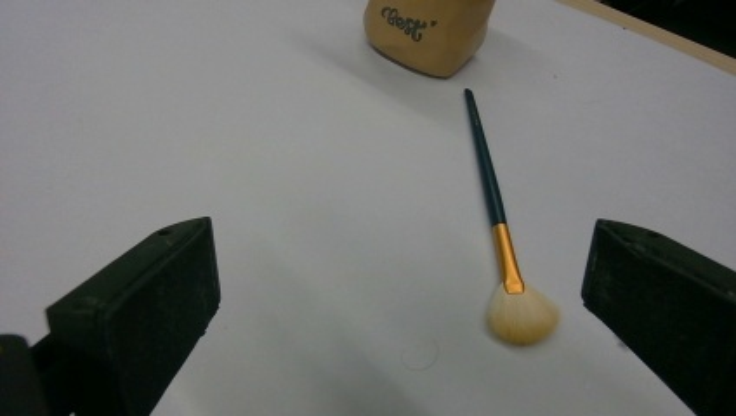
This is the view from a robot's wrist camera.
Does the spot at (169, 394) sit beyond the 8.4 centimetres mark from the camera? Yep.
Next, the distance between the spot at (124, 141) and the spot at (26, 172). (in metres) It comes to 0.045 metres.
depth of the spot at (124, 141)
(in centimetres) Its depth is about 20.4 centimetres.
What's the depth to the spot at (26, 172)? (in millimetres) It's roughly 187 millimetres from the lens.
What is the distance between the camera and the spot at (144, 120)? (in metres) Depth: 0.214 metres.
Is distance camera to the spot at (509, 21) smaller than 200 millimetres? Nope.
